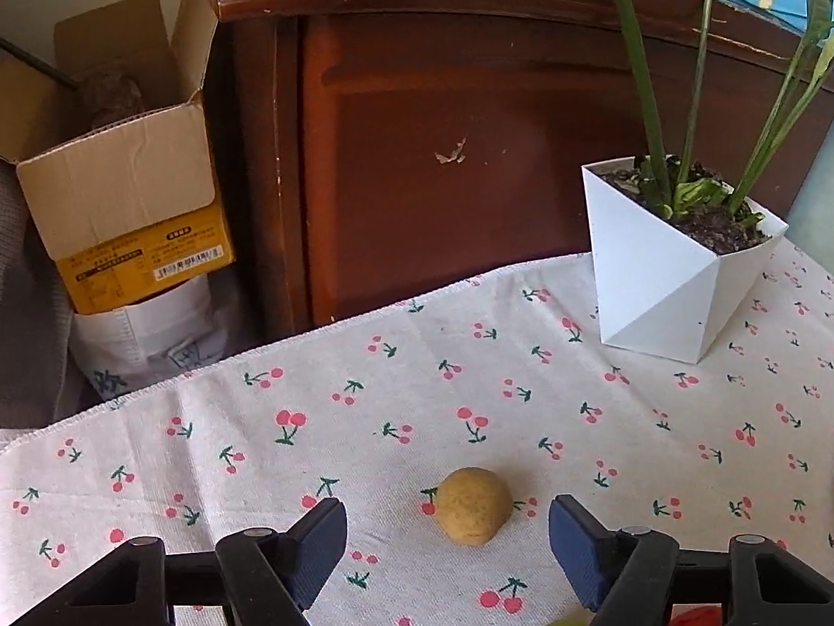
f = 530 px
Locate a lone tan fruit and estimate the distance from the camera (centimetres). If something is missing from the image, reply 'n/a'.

column 473, row 515, 17.4 centimetres

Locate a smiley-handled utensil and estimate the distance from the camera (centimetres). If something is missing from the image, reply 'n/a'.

n/a

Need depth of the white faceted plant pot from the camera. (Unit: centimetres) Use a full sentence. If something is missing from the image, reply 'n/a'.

Looking through the camera, the white faceted plant pot is about 22.2 centimetres away.

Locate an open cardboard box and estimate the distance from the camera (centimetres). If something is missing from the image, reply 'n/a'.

column 120, row 177, 25.1 centimetres

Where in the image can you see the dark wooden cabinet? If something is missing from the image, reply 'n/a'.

column 487, row 142

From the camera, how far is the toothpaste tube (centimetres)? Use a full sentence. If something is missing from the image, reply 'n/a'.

n/a

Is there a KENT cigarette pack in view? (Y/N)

N.

